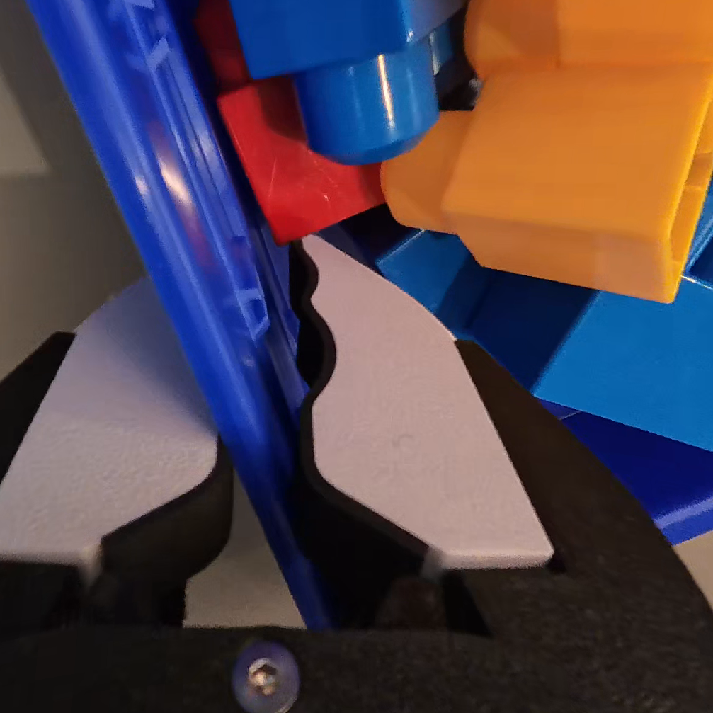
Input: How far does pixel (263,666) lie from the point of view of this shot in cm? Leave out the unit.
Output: 5.5
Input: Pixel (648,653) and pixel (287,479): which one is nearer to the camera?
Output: pixel (648,653)
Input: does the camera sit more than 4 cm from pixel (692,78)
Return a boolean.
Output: True
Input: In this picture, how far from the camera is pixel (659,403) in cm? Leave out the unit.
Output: 14.4
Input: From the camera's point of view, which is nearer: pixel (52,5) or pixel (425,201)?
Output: pixel (52,5)
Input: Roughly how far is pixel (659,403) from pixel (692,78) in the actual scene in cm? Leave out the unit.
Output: 7.6
